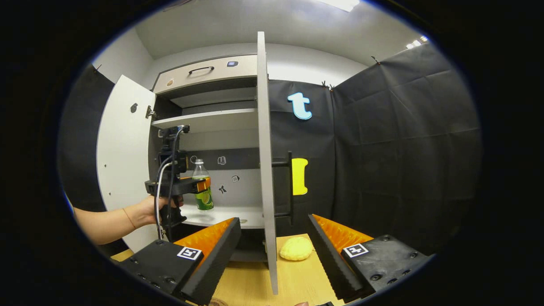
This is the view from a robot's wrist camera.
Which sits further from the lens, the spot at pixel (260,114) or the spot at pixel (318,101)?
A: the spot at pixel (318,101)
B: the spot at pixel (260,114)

A: the spot at pixel (318,101)

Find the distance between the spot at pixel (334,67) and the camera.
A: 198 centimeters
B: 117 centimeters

A: 198 centimeters

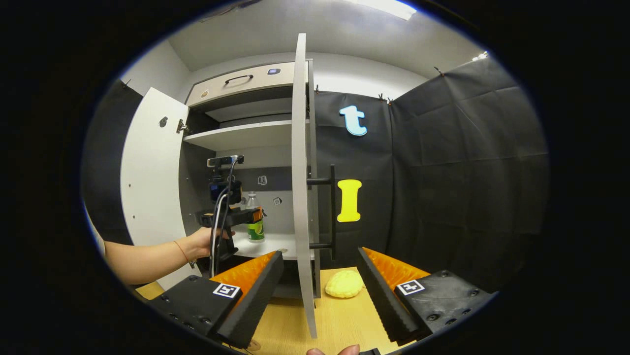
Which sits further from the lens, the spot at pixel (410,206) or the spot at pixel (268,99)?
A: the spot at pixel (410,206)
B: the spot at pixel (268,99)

A: the spot at pixel (410,206)

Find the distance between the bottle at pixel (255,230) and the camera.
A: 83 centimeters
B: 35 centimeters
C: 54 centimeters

C: 54 centimeters

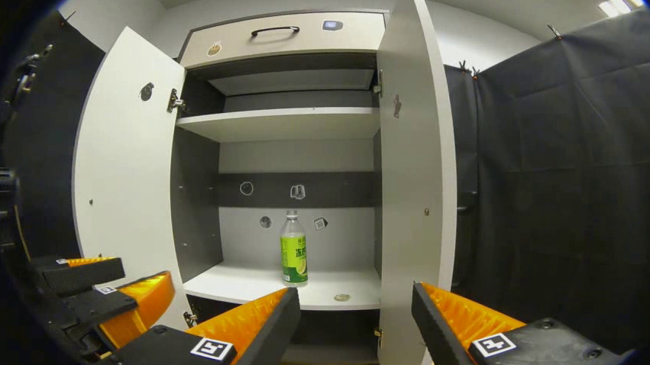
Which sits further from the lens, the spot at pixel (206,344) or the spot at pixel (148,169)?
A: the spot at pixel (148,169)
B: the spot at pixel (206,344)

A: the spot at pixel (148,169)

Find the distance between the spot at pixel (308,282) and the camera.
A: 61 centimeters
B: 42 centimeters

A: 61 centimeters

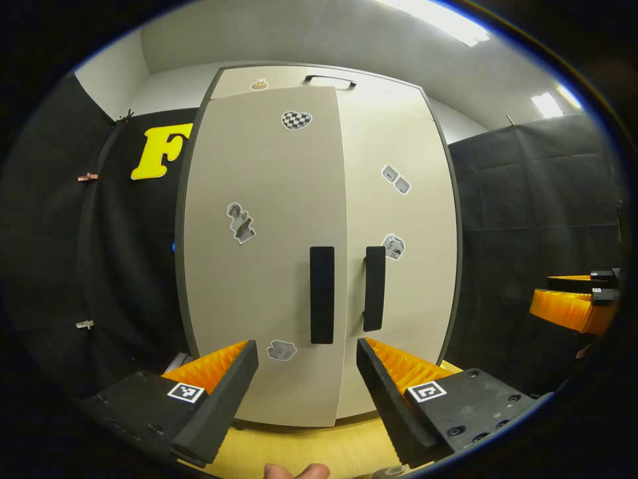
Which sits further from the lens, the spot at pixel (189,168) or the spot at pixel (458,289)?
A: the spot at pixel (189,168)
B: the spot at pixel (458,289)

B: the spot at pixel (458,289)

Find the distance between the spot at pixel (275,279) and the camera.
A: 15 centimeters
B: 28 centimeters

B: 28 centimeters

